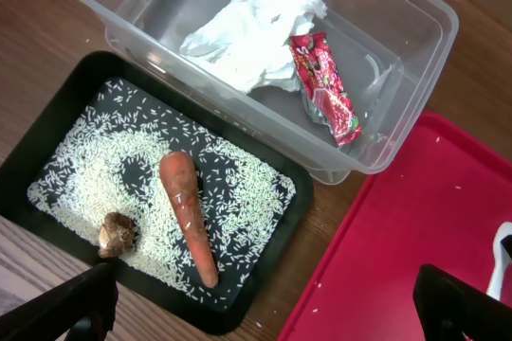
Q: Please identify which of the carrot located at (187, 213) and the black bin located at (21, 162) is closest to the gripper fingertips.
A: carrot
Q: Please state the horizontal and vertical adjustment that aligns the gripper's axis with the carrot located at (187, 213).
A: 81 mm left, 103 mm down
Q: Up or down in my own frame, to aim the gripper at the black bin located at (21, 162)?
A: down
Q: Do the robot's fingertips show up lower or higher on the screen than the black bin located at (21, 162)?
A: lower
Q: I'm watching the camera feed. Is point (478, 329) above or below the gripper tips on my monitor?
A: below
